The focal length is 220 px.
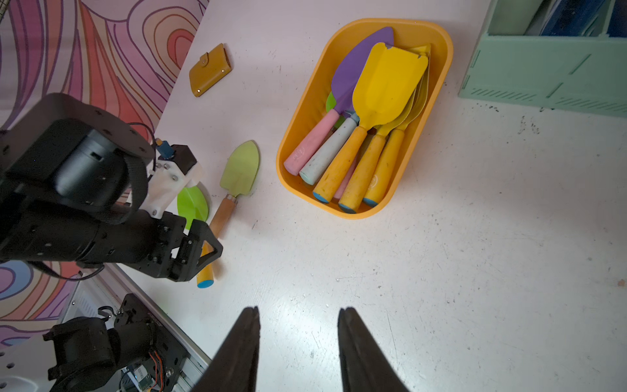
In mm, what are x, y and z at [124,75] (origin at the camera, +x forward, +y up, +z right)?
(525, 268, -426)

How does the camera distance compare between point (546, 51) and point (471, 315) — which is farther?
point (471, 315)

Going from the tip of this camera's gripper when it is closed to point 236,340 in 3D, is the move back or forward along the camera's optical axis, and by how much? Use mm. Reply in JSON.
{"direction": "back", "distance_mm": 22}

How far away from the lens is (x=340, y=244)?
1.054ft

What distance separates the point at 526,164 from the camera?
0.846 ft

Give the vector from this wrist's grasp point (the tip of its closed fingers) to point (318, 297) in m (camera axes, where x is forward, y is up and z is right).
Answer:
(0.222, -0.086, 0.023)

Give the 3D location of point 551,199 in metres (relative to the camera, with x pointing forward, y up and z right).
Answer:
(0.243, -0.003, 0.276)

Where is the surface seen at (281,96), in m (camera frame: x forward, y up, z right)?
(0.421, 0.177, -0.041)

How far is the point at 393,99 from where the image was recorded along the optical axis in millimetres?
282

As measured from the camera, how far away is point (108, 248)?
0.212 m

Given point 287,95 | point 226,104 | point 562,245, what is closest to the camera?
point 562,245

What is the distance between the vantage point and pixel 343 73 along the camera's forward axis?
0.319m

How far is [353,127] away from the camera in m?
0.309

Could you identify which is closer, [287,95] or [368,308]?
[368,308]

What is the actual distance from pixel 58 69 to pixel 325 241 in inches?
24.05

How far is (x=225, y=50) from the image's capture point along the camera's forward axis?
51.4 cm

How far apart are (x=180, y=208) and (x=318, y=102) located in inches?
13.14

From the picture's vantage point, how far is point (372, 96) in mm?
295

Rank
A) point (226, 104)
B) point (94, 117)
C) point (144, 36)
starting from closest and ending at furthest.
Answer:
point (94, 117) → point (226, 104) → point (144, 36)

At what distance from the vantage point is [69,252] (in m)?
0.188

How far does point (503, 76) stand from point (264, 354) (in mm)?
456

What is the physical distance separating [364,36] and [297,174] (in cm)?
21.3

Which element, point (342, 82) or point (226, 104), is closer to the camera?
point (342, 82)

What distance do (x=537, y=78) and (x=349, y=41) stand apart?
23.1cm

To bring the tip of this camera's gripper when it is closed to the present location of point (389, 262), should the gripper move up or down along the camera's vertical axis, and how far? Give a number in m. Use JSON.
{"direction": "down", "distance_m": 0.032}

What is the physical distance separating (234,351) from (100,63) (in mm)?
674

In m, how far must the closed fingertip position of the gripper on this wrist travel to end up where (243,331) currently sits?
0.028
